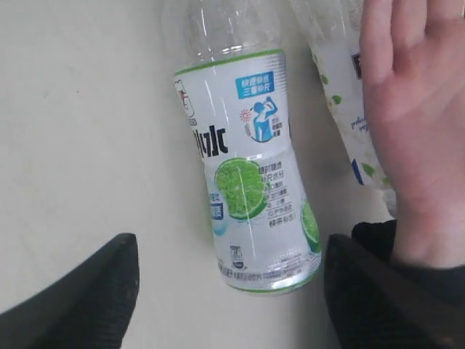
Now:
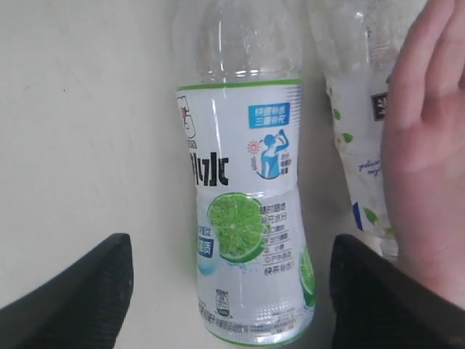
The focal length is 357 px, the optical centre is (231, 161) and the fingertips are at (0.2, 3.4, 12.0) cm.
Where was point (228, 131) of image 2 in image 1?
[221, 105]
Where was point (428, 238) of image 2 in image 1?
[416, 177]
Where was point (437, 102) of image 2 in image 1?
[406, 54]
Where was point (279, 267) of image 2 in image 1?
[282, 218]
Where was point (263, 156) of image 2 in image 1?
[255, 122]
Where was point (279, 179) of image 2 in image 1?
[272, 141]
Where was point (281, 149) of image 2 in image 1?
[271, 114]
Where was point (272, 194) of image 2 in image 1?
[267, 155]
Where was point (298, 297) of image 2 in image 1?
[303, 245]
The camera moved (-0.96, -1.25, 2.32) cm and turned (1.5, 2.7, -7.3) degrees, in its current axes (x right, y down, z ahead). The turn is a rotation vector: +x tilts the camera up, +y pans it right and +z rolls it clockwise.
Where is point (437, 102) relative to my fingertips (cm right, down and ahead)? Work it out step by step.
Same point in image 1: (406, 54)
Lens distortion: small
With the camera's turn undone = (406, 54) rotated by (-1.5, -2.7, 7.3) degrees = (396, 88)
Shift in x = 396 − 437 = -41 px
Pixels from centre = 396 − 231 = 165 px
Depth = (focal length × move right − pixels from centre × move ahead) ÷ shift = (357 × (-0.96) − 165 × 2.32) ÷ (-41) = (-342.72 − 382.8) ÷ (-41) = -725.52 ÷ (-41) = 17.7 cm
Right of the camera ≈ 10.1 cm
Down from the camera ≈ -2.8 cm
From the fingertips = (right, down, depth) − fingertips = (10.1, -2.8, 17.7) − (0.2, 3.4, 12.0) = (9.9, -6.2, 5.7) cm
Between the fingers? no
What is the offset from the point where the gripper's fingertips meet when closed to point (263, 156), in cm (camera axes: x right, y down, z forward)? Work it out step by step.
Same point in image 1: (255, 122)
Lens distortion: small
With the camera's turn undone = (255, 122) rotated by (-1.5, -2.7, 7.3) degrees = (242, 134)
Shift in y = 134 − 156 = -22 px
Pixels from centre = 134 − 161 = -27 px
Depth = (focal length × move down − pixels from centre × move ahead) ÷ shift = (357 × (-1.25) − (-27) × 2.32) ÷ (-22) = (-446.25 − (-62.64)) ÷ (-22) = -383.61 ÷ (-22) = 17.4 cm
Right of the camera = (x − centre x) × depth ÷ focal length = (263 − 231) × 17.4 ÷ 357 = 1.6 cm
Down from the camera = (y − centre y) × depth ÷ focal length = (156 − 161) × 17.4 ÷ 357 = -0.2 cm
From the fingertips = (right, down, depth) − fingertips = (1.6, -0.2, 17.4) − (0.2, 3.4, 12.0) = (1.4, -3.6, 5.4) cm
Between the fingers? no
